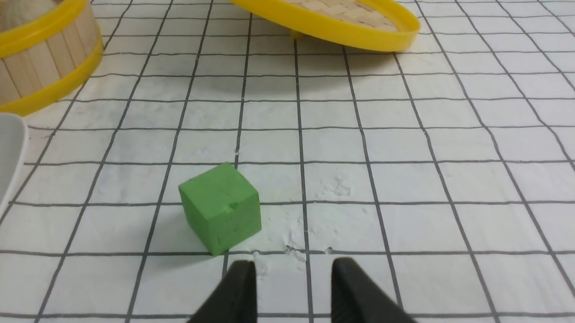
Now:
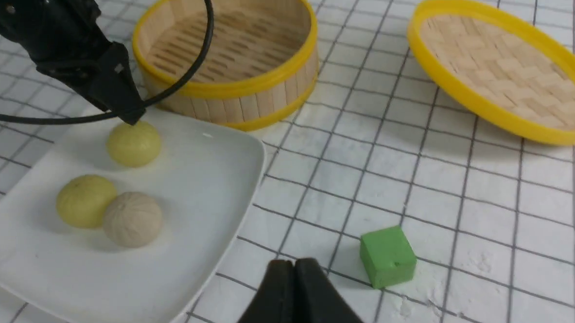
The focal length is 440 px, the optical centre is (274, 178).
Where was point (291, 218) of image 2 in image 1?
[81, 206]
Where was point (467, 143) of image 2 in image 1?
[291, 80]
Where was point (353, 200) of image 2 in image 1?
[170, 163]
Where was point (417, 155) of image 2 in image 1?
[241, 102]
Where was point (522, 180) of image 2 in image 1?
[357, 100]
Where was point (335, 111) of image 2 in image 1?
[131, 78]
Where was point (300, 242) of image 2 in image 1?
[98, 231]
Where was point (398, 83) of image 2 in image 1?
[204, 42]
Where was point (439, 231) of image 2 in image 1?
[282, 169]
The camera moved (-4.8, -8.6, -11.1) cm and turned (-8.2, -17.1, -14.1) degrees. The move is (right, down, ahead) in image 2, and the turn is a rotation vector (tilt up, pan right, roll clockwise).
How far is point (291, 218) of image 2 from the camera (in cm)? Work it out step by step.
Same point in image 1: (81, 206)
Lens distortion: small
With the camera's turn undone = (81, 206) rotated by (8.2, 17.1, 14.1) degrees = (228, 114)
Parallax in y = 114 - 218 = -104 px
Pixels from centre = 114 - 178 = -64 px
Depth = (focal length * move down - pixels from centre * move ahead) / parallax = (440 * (-8.6) - (-64) * (-11.1)) / (-104) = (-3784 - 710.4) / (-104) = -4494.4 / (-104) = 43.2 cm
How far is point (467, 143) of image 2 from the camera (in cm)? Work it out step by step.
Same point in image 1: (291, 80)
Lens distortion: small
With the camera's turn undone = (291, 80) rotated by (8.2, 17.1, 14.1) degrees = (466, 27)
Parallax in y = 27 - 143 = -116 px
Pixels from centre = 27 - 178 = -151 px
Depth = (focal length * move down - pixels from centre * move ahead) / parallax = (440 * (-8.6) - (-151) * (-11.1)) / (-116) = (-3784 - 1676.1) / (-116) = -5460.1 / (-116) = 47.1 cm
